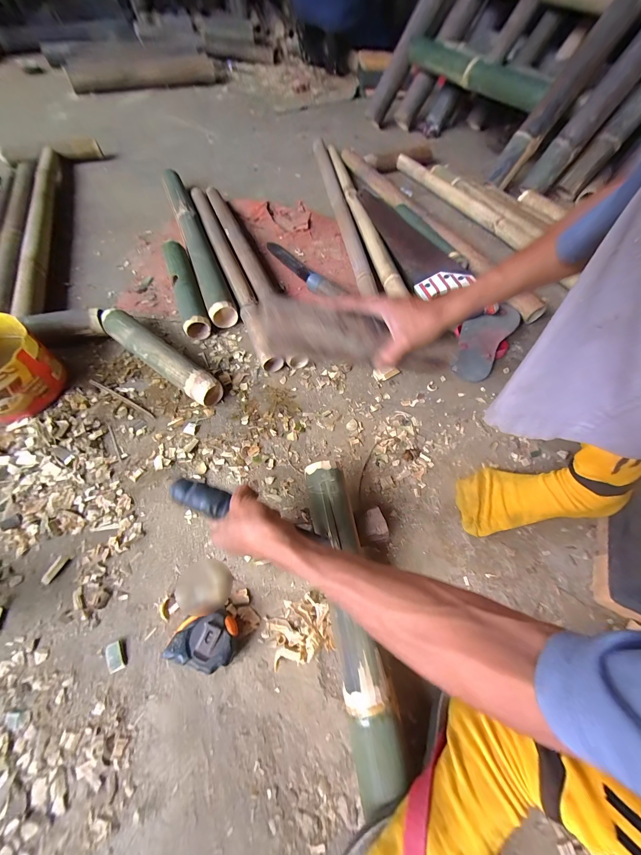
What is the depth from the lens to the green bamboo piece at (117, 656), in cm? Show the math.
Opposite edges: (116, 640), (116, 673)
True size across the view: about 3.8 cm
Size in pixels = 673 - 640 = 33 px
Focal length: about 300 px
Distance from the camera = focal length * true size / size in pixels = 300 * 3.8 / 33 = 34.5 cm
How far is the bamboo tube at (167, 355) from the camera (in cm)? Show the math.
Opposite edges: (103, 311), (220, 401)
True size across the view: about 26.9 cm
Size in pixels = sqrt((220 - 103)^2 + (401 - 311)^2) = 148 px
Distance from the camera = focal length * true size / size in pixels = 300 * 26.9 / 148 = 54.5 cm
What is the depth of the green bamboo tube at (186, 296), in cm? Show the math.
Opposite edges: (168, 240), (201, 341)
True size across the view: about 22.5 cm
Size in pixels = sqrt((201 - 168)^2 + (341 - 240)^2) = 106 px
Distance from the camera = focal length * true size / size in pixels = 300 * 22.5 / 106 = 63.7 cm
